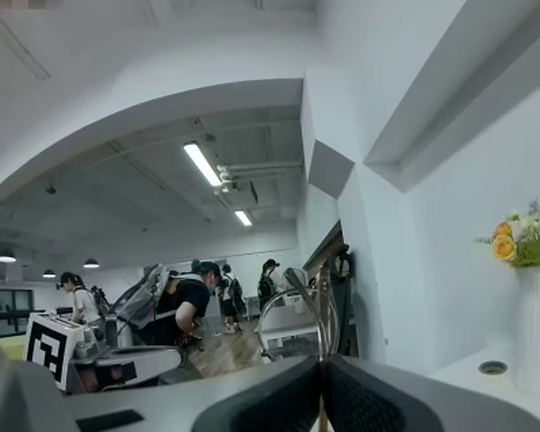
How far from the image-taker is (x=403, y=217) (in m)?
0.712

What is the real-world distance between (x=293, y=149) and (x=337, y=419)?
3594 mm

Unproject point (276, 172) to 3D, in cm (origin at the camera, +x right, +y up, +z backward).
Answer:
(10.8, 77.7, -374.2)

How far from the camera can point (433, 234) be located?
0.553 m

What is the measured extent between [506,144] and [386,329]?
0.710m

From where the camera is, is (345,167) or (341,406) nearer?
(341,406)

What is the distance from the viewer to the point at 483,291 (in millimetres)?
320

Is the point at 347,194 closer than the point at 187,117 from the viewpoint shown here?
Yes

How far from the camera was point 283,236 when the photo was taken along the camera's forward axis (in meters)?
4.743

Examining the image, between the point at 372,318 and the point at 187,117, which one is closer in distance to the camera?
the point at 372,318

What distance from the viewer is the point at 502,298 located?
0.256 meters

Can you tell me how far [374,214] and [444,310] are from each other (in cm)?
45.8

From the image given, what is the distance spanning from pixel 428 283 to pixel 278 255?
411.3 cm

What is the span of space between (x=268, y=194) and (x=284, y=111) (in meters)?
2.116

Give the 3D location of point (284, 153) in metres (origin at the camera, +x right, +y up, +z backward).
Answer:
(0.228, 1.070, -3.539)

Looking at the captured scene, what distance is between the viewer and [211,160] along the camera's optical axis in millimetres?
3546

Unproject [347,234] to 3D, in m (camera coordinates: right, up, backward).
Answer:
(0.411, -0.096, -1.038)

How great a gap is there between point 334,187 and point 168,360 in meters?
1.078

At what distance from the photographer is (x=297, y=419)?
68 millimetres

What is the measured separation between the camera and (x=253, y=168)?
3602mm

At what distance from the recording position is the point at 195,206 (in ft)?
16.689

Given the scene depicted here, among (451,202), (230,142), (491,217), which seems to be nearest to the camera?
(491,217)

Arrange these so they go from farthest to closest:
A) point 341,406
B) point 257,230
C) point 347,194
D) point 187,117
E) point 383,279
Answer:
point 257,230
point 187,117
point 347,194
point 383,279
point 341,406
